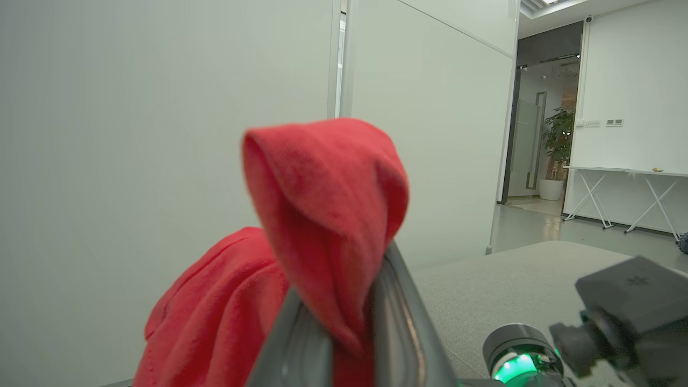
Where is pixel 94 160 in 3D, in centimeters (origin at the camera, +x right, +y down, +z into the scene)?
(-54.4, -5.2, 54.6)

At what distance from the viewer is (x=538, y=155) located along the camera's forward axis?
4.492m

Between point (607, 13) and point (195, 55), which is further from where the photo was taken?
point (607, 13)

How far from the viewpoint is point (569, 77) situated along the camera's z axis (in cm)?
413.5

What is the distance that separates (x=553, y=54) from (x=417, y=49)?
3.988 meters

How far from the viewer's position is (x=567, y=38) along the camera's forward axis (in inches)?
133.24

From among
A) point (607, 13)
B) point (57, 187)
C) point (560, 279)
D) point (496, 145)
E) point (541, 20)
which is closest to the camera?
point (57, 187)

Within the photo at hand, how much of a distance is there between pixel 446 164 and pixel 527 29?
3.906 m

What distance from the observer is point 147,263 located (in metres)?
0.623

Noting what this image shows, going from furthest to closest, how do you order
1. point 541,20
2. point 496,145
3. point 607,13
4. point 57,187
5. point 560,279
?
point 541,20 > point 607,13 > point 496,145 > point 560,279 > point 57,187

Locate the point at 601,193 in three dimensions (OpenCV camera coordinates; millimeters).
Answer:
(3121, 103, 3053)

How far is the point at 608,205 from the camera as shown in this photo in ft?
9.847

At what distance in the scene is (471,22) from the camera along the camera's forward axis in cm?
107.8

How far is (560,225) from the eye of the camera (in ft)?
10.189

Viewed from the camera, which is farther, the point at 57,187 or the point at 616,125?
the point at 616,125

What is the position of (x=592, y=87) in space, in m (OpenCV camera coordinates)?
(2.988, -1.177, 3.018)

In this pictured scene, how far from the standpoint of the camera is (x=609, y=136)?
291.0 cm

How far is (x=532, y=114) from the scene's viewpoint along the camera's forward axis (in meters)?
4.251

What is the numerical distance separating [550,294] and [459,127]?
74.1 cm

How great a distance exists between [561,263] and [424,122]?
65.9 centimetres

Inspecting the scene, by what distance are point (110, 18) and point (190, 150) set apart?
0.316 m

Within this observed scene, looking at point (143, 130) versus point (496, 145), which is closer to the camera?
point (143, 130)

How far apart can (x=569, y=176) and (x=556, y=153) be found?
1159mm
